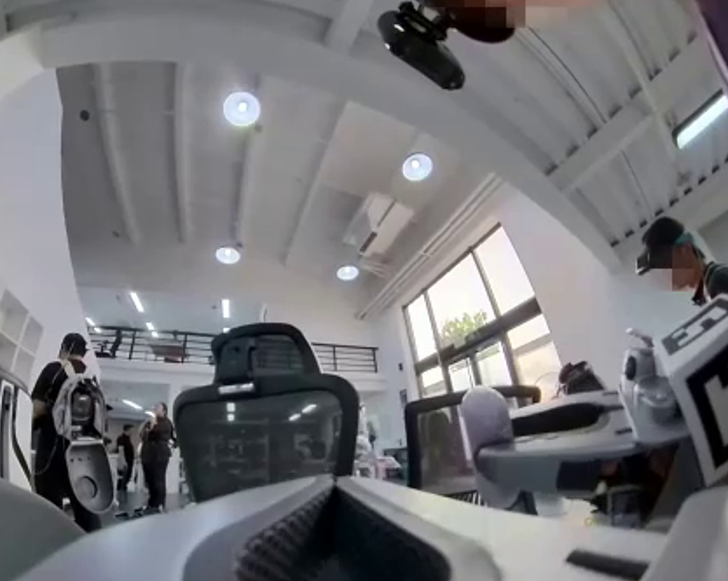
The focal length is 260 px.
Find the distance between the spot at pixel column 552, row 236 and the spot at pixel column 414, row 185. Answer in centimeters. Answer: 278.0 centimeters
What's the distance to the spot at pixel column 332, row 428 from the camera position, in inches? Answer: Roughly 19.7 inches.
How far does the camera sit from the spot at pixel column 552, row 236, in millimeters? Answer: Approximately 3581 millimeters.
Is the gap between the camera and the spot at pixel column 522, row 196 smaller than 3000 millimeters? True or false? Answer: False.
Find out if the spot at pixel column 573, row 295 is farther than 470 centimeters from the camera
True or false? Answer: False.
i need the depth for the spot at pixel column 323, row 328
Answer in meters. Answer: It's about 6.655 meters away.
